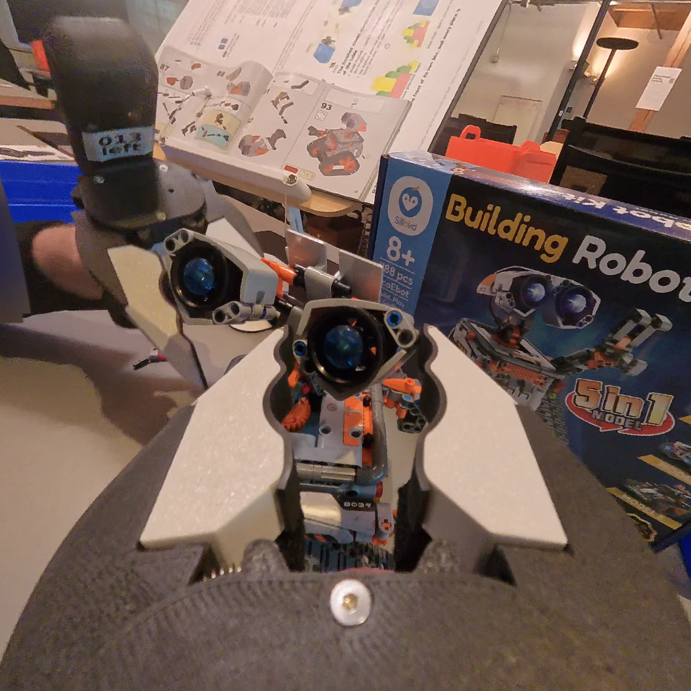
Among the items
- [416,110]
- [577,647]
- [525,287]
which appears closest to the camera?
[577,647]

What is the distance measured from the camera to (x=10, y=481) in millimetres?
255

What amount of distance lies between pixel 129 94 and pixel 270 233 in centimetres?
57.8

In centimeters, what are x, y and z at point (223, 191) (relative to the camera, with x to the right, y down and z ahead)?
(-43.7, -55.8, 131.2)

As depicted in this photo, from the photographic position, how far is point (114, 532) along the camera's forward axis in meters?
0.062

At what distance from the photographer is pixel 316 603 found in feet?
0.157

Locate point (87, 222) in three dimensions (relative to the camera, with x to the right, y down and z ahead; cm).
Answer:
(-15.7, -7.5, 22.3)

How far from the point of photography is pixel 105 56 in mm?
171

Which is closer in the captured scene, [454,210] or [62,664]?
[62,664]

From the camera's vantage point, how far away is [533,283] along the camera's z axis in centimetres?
24.8

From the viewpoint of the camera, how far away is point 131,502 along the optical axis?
6.7 centimetres

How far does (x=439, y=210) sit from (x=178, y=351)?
0.215m

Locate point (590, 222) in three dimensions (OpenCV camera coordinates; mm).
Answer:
(152, -75, 214)

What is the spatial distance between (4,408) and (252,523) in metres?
0.366

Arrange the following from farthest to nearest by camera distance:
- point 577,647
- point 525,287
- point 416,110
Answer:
point 416,110 → point 525,287 → point 577,647

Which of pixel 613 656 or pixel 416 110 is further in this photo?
pixel 416 110

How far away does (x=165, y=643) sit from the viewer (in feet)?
0.145

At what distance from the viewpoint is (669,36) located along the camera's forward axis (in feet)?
16.315

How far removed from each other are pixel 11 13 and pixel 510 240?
21.832 ft

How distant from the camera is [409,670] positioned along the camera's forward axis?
4.1 cm

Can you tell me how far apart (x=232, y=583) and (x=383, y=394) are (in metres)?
0.162

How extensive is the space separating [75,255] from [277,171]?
8.14 inches
